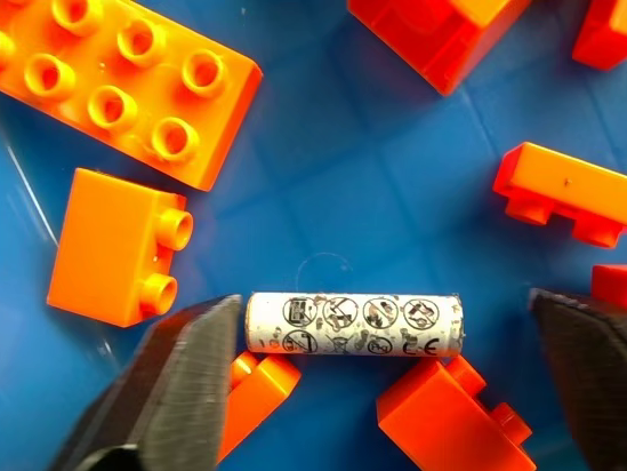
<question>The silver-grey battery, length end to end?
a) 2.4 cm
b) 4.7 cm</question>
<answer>b) 4.7 cm</answer>
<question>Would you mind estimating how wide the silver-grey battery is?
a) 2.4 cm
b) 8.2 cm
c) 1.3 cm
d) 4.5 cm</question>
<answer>c) 1.3 cm</answer>
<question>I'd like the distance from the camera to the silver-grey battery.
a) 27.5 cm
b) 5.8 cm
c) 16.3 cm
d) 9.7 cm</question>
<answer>d) 9.7 cm</answer>
